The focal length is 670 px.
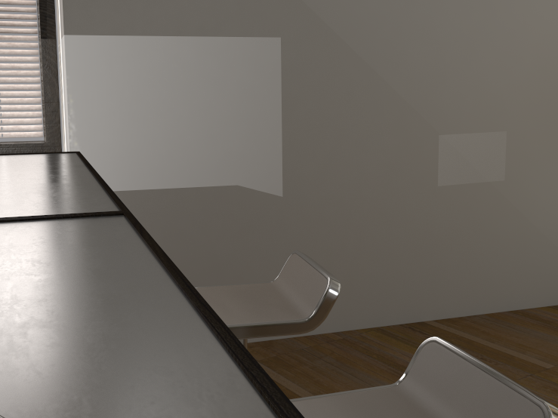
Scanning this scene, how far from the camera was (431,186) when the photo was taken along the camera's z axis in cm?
395

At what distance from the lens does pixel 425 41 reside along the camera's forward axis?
3782 mm

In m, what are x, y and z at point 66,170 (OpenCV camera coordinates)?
(-0.67, -0.12, 2.09)

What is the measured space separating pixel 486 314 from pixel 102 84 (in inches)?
106

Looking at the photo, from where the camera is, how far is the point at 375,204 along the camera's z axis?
3.84 m

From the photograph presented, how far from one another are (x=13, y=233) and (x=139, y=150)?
2186mm

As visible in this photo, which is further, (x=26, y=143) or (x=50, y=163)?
(x=26, y=143)

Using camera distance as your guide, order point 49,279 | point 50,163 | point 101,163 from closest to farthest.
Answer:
point 49,279, point 50,163, point 101,163

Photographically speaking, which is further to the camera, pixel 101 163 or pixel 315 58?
pixel 315 58

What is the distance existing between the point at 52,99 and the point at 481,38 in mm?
2421

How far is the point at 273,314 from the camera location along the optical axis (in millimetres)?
1940

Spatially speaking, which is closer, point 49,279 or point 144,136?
point 49,279

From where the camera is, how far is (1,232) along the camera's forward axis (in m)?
1.18

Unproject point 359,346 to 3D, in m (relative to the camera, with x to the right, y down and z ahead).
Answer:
(0.43, 0.75, 3.68)

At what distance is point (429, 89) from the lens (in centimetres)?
384

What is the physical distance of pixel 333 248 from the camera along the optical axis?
149 inches

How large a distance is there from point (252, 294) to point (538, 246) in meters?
2.77

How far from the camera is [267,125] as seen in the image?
3536 mm

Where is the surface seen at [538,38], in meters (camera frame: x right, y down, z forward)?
(1.53, -1.01, 4.04)

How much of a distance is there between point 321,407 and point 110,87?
2284mm

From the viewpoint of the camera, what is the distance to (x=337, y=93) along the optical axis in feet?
12.0

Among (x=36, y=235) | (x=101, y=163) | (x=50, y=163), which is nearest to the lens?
(x=36, y=235)

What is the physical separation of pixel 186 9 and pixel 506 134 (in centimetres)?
205
